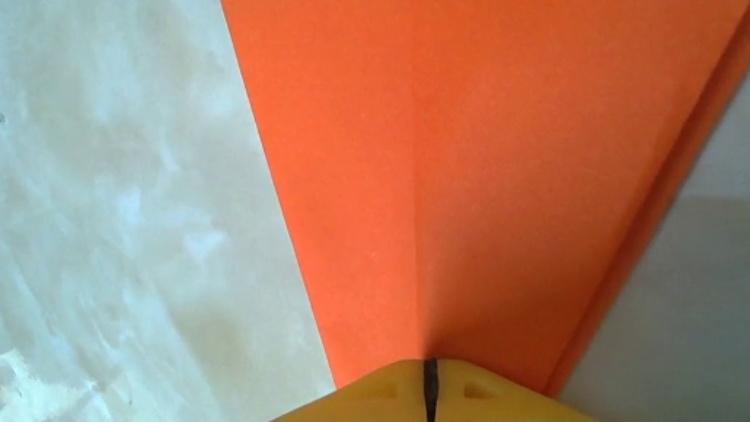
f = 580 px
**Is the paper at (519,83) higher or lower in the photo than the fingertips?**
higher

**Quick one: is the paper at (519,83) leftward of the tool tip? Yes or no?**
no

